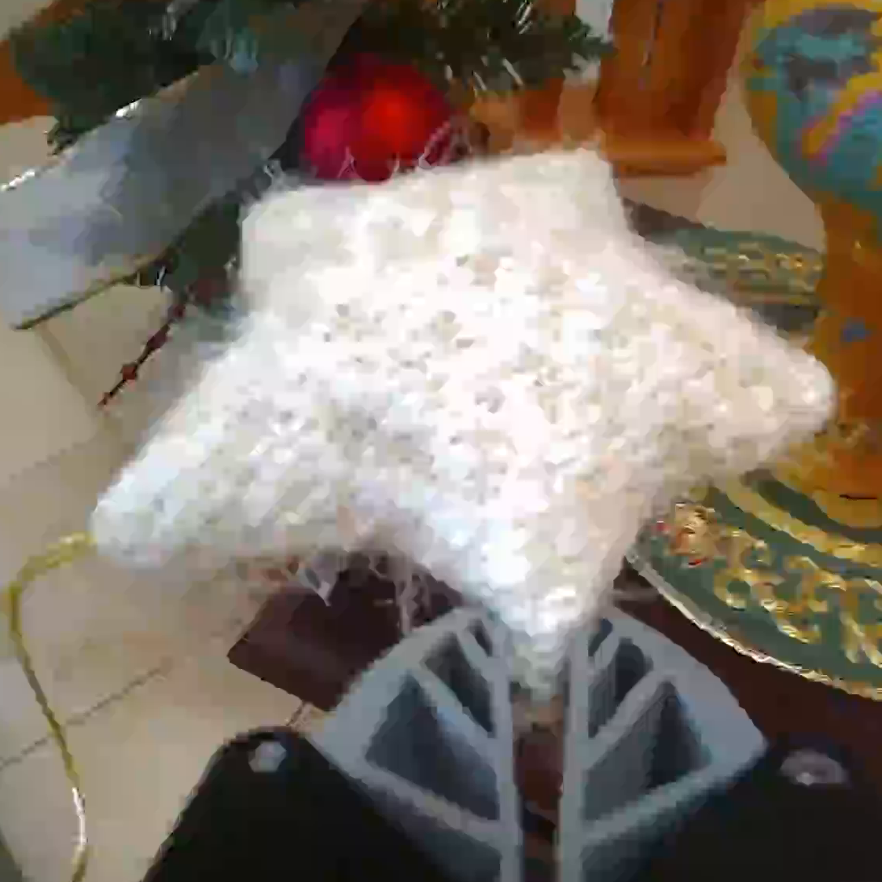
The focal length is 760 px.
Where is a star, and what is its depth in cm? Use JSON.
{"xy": [470, 377], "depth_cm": 11.2}
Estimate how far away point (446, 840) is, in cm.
7.1
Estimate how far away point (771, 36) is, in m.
0.209
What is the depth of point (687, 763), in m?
0.085
